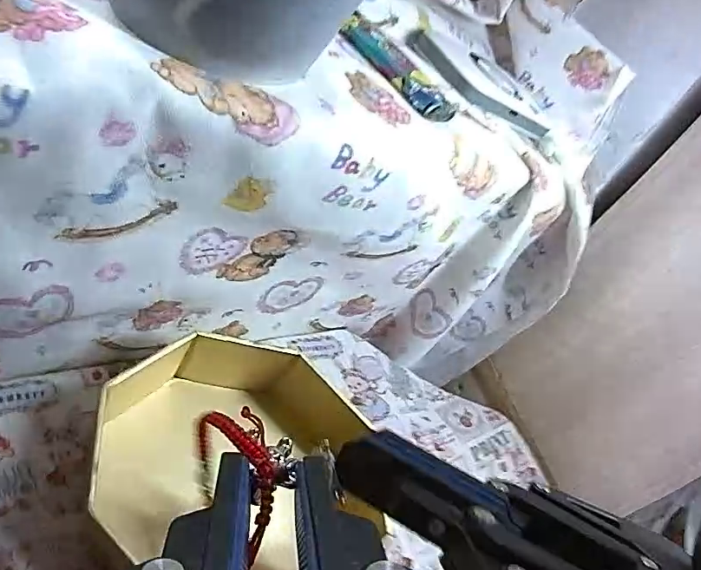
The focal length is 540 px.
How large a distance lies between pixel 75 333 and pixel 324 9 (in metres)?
0.151

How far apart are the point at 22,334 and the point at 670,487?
16.32 inches

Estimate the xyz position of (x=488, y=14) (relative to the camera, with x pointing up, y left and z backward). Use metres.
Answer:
(0.192, -0.104, -0.337)

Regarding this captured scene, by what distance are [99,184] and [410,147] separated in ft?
0.385

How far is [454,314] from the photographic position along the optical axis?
1.107ft

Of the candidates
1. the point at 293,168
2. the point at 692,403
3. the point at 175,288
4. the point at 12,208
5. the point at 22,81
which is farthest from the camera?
the point at 692,403

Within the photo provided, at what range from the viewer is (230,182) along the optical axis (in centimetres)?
16.7

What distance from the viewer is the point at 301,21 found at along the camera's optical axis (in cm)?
14.9

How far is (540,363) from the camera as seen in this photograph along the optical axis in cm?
40.2

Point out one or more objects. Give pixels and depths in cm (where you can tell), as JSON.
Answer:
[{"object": "gold octagonal box", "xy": [234, 366], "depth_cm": 23.7}, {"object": "red cord bracelet", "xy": [234, 435]}]

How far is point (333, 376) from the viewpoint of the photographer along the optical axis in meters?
0.307

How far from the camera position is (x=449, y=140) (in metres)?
0.223

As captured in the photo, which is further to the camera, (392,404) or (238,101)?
(392,404)

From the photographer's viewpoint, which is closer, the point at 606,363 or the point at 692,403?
the point at 692,403

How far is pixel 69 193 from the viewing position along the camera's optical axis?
0.133 meters

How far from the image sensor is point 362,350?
1.098ft

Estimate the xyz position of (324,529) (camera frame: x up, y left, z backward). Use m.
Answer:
(-0.043, 0.004, -0.087)

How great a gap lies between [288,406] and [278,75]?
6.15 inches
